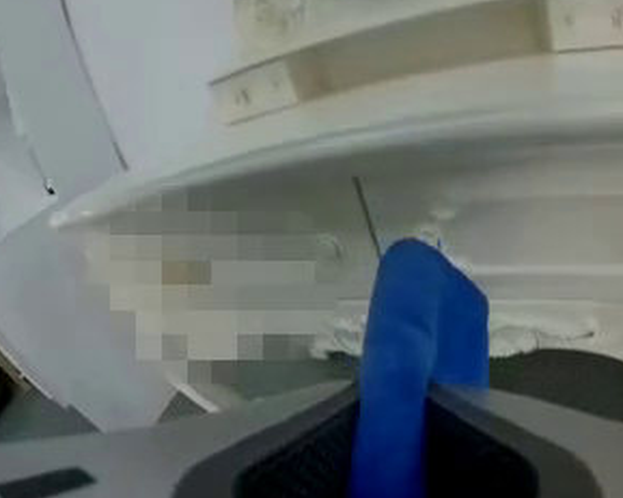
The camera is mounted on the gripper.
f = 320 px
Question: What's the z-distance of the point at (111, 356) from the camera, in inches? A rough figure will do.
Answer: 39 in

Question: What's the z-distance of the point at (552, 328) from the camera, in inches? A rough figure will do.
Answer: 8 in

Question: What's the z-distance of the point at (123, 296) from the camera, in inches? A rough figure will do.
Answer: 20 in

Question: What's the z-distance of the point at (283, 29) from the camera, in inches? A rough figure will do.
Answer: 21 in

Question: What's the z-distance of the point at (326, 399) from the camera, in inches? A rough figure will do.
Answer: 4 in

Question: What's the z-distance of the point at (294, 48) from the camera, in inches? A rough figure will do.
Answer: 17 in

